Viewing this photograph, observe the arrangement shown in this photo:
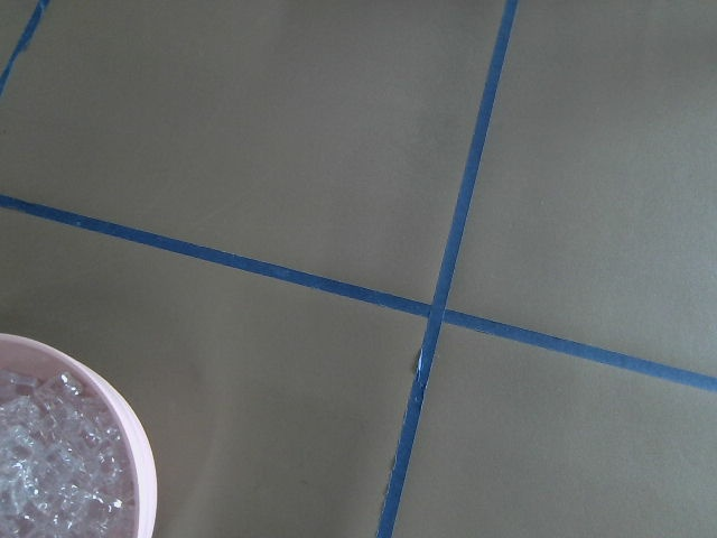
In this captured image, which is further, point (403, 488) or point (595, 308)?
point (595, 308)

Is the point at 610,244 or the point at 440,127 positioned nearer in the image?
the point at 610,244

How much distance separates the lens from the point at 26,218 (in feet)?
1.35

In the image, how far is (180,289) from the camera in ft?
1.30

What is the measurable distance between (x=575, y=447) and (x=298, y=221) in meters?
0.26

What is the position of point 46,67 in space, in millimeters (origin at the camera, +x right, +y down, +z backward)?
(-270, -172, -444)

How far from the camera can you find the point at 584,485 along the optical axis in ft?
1.17

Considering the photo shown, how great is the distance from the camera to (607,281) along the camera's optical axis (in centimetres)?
39.0

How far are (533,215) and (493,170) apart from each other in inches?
1.88

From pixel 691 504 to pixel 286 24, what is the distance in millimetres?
484

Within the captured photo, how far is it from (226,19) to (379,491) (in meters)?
0.40

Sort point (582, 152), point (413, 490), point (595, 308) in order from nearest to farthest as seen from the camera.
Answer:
point (413, 490) < point (595, 308) < point (582, 152)

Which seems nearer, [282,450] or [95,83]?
[282,450]

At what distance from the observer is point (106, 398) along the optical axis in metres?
0.28

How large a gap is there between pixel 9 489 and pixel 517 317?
1.143 ft

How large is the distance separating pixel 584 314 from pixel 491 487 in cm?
14.2

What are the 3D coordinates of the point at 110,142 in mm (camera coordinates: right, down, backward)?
(-205, -102, -426)

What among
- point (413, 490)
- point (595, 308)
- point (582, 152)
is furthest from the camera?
point (582, 152)

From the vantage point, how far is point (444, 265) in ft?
1.30

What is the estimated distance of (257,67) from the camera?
43.9 cm

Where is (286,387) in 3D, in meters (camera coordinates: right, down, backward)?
(-0.054, 0.087, -0.377)

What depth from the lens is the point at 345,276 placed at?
39.5 cm

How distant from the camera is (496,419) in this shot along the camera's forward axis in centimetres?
36.9
